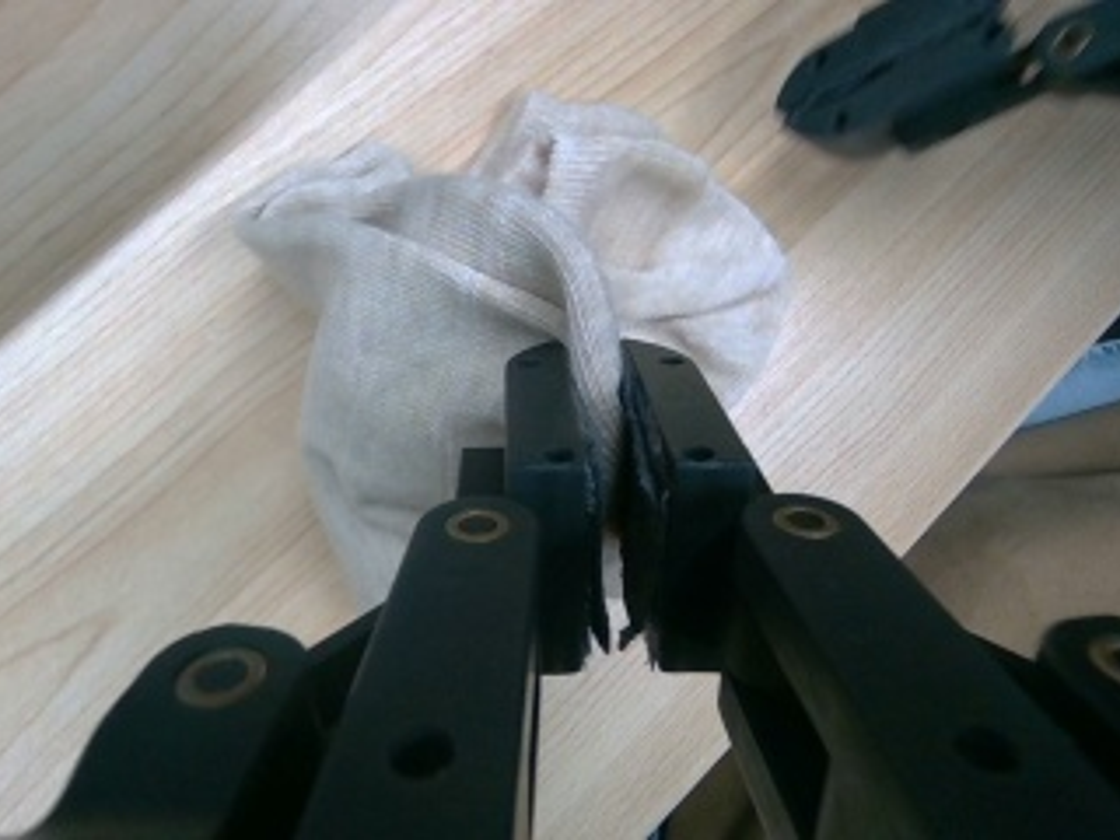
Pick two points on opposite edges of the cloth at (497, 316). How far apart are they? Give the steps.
Physical span ~ 9.5 cm
Edge pixels: (304, 399), (746, 211)
Apparent span = sqrt((746 - 304)**2 + (399 - 211)**2) = 480 px
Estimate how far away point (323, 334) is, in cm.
12.5
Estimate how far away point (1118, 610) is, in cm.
22.3
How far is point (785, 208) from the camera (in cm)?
18.2
